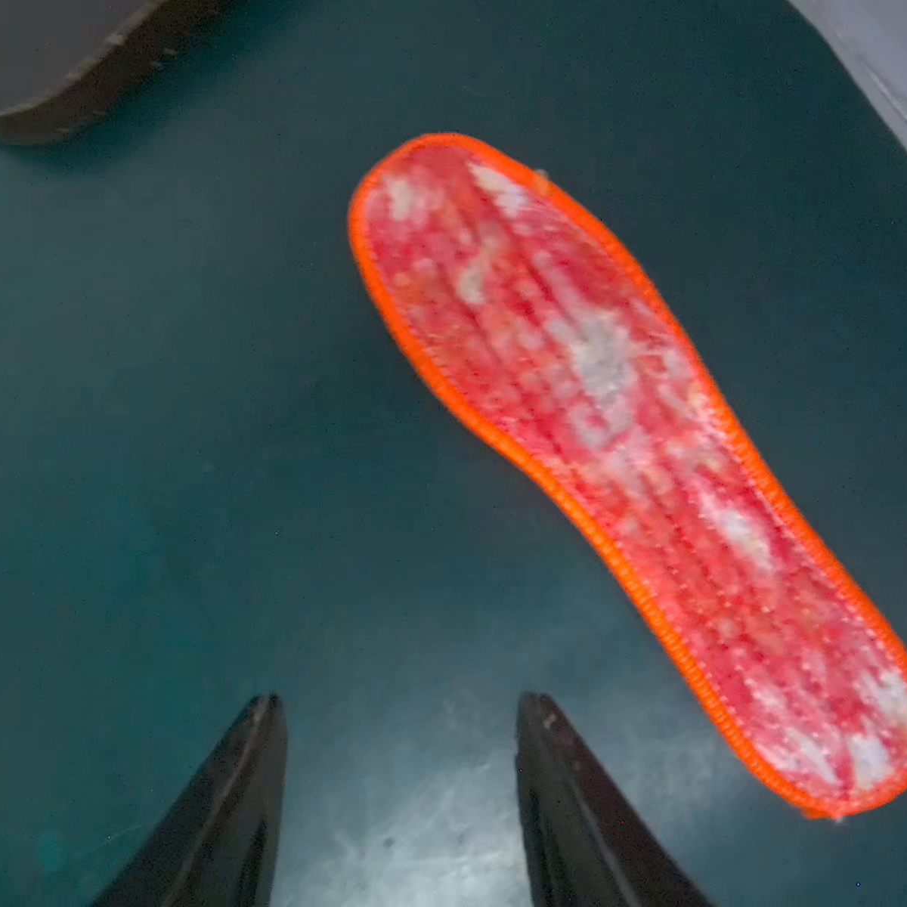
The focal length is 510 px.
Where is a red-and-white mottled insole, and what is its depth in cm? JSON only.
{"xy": [524, 313], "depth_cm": 17.4}
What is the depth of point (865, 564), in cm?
16.0
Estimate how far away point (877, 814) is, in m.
0.157
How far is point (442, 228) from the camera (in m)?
0.177
